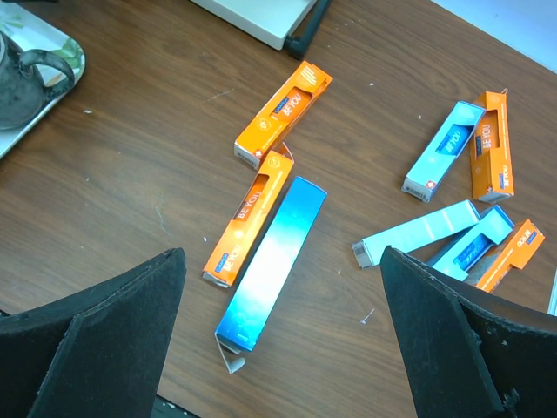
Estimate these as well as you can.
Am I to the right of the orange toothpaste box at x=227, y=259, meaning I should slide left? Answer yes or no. yes
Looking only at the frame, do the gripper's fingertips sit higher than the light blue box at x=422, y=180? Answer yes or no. No.
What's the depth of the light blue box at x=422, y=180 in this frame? 42.7 cm.
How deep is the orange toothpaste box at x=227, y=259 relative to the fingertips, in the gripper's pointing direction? About 11.1 cm along the axis.
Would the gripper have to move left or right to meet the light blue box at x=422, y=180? Right for the light blue box at x=422, y=180.
